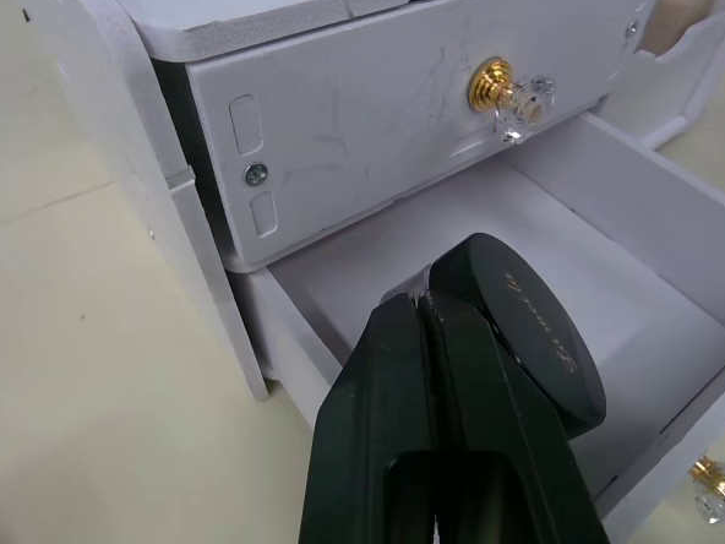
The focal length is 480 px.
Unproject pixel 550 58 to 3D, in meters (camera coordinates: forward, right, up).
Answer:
(0.135, 0.053, 0.061)

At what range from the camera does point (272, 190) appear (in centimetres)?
10.3

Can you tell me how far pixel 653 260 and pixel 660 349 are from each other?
0.036 meters

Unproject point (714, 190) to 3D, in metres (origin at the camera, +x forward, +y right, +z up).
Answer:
(0.155, 0.116, 0.027)

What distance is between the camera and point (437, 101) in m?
0.116

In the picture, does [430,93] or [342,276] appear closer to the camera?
[430,93]

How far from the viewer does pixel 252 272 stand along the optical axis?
0.123 metres

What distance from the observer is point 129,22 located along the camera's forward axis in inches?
2.92

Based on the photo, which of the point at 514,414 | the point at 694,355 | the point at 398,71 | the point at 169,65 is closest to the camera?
the point at 514,414

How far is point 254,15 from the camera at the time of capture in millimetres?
79

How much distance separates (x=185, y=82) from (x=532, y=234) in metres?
0.148

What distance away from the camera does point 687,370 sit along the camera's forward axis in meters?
0.161

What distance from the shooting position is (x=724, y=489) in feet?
0.435

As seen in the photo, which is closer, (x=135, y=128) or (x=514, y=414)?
(x=514, y=414)

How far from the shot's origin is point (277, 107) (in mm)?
91

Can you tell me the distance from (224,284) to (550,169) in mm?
144

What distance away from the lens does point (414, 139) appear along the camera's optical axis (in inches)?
4.71

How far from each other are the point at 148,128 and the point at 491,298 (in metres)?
0.072

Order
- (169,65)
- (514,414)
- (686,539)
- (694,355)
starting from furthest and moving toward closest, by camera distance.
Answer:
(694,355), (686,539), (169,65), (514,414)

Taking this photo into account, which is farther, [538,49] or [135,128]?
[538,49]

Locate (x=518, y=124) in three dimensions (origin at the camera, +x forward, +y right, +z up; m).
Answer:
(0.129, 0.042, 0.040)

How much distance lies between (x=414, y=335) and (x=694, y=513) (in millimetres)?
118

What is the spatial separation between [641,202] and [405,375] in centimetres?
15.1
